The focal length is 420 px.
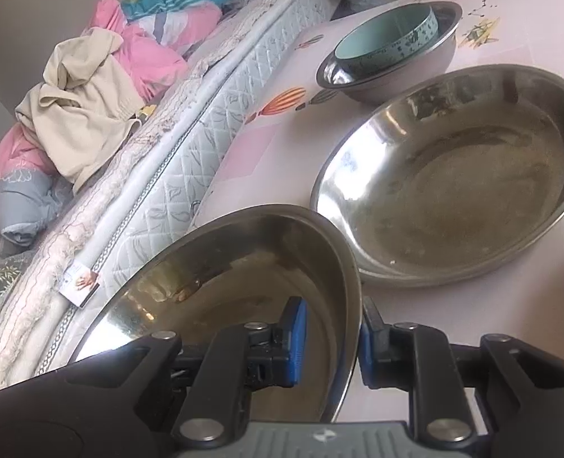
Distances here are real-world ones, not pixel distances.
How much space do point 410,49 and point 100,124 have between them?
876 mm

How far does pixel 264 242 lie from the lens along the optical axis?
203mm

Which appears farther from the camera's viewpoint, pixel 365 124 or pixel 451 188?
pixel 365 124

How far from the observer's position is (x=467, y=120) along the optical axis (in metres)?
0.289

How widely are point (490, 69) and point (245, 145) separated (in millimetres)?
330

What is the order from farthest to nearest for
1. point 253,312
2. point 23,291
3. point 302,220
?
point 23,291
point 253,312
point 302,220

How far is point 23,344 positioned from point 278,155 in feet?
1.499

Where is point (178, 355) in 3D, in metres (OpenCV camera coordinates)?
(-0.024, 0.029, 0.091)

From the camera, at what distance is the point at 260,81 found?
109.8 centimetres

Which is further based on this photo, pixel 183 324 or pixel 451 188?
pixel 451 188

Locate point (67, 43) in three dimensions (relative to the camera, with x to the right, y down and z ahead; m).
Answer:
(-0.654, -0.535, 1.041)

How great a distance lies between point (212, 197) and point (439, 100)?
11.05 inches

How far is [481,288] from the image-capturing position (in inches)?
8.02

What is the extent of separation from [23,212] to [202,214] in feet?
2.494

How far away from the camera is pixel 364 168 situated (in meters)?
0.312

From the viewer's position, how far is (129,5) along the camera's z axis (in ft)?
5.445

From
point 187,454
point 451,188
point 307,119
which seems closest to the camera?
point 187,454

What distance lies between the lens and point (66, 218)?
67.8 centimetres

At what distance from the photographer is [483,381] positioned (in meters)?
0.078

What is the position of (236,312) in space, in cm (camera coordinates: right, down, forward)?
(-2.3, 4.1, 20.3)

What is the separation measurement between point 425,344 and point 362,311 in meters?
0.035

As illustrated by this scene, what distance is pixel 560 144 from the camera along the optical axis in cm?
21.2
